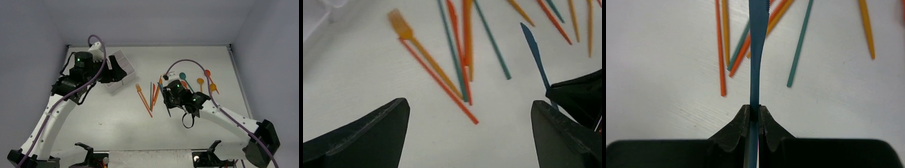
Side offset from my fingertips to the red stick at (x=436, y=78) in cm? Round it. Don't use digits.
Left six centimetres
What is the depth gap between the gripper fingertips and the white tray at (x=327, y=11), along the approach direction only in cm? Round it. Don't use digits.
Eighteen centimetres
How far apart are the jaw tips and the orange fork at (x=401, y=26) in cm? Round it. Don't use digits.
Thirty-two centimetres
